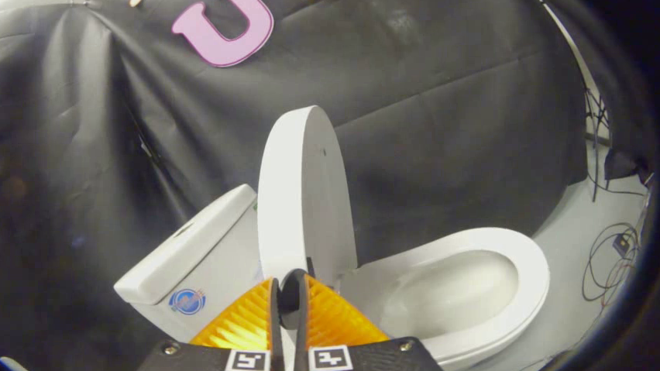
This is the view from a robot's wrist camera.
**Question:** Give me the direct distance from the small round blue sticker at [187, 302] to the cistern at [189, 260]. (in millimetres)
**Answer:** 32

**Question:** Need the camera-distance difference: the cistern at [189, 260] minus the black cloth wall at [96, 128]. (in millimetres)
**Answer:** -128

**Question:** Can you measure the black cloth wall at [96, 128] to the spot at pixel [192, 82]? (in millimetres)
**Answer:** 195

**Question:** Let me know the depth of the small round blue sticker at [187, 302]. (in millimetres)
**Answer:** 123

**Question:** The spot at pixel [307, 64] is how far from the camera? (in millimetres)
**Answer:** 344

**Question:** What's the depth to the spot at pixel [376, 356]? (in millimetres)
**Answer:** 64

